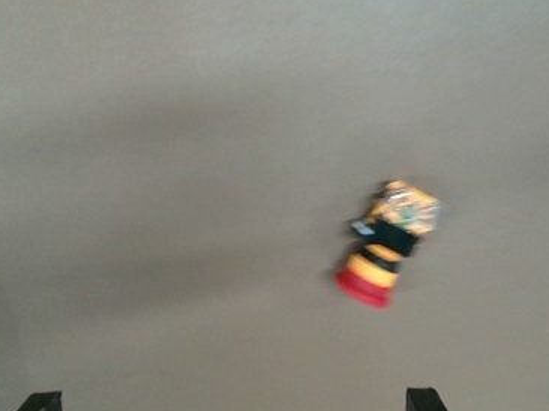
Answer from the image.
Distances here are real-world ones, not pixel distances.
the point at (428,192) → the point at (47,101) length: 25 centimeters
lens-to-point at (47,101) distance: 36 centimeters
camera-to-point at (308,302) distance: 39 centimeters
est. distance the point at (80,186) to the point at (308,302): 17 centimeters
